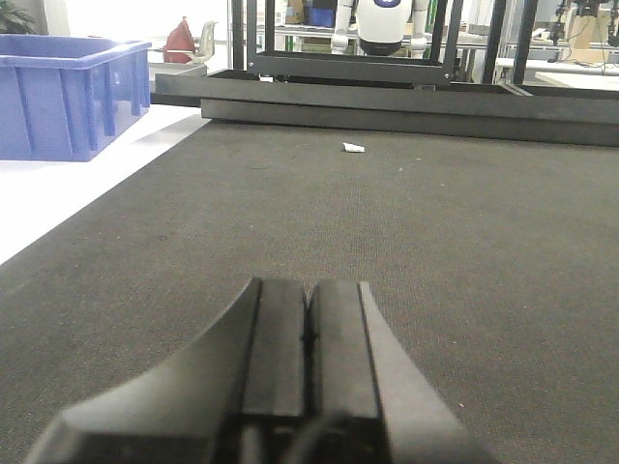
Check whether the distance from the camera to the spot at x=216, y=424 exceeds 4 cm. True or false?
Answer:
true
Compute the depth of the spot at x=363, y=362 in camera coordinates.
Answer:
approximately 8.5 cm
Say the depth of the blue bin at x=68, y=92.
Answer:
approximately 74.3 cm
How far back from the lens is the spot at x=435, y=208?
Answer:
approximately 57.3 cm
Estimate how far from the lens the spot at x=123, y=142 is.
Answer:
approximately 88.3 cm
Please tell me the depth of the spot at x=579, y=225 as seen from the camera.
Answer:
approximately 54.2 cm
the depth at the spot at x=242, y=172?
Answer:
approximately 67.9 cm
